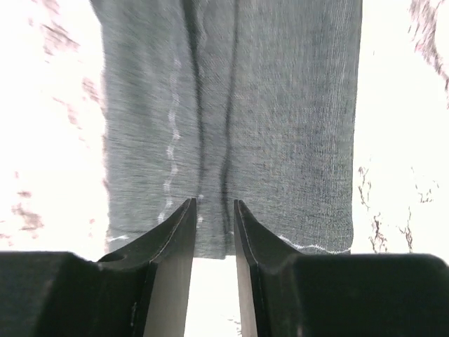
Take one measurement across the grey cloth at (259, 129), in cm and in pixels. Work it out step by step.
Actual size ~ 17.4 cm
Endpoints: (107, 129), (353, 129)
Size in the image = 353 - 107 = 246 px
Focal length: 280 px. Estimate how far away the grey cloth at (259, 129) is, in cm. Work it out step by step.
Distance from the camera = focal length * actual size / size in the image = 280 * 17.4 / 246 = 19.8 cm
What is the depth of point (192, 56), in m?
0.186
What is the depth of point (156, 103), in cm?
19.7
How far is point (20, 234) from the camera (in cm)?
23.7
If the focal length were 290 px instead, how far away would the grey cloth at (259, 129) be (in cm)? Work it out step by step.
Distance from the camera = focal length * actual size / size in the image = 290 * 17.4 / 246 = 20.5 cm
